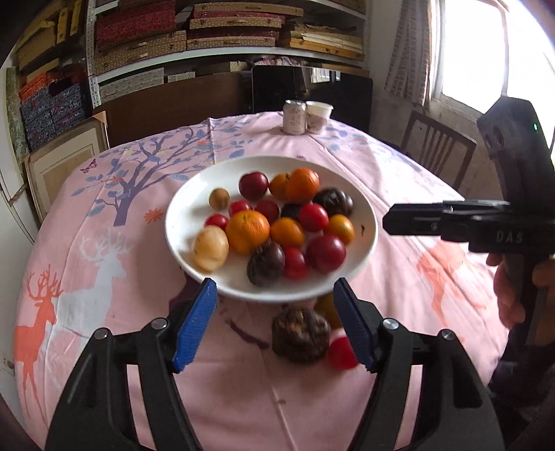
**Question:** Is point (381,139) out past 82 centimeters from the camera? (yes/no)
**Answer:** yes

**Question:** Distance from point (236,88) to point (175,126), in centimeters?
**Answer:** 40.8 centimeters

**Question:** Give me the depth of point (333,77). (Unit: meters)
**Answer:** 1.138 meters

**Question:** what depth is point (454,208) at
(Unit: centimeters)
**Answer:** 14.1 centimeters

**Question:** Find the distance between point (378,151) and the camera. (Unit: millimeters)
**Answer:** 464 millimeters

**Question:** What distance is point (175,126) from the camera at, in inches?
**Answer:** 40.0 inches

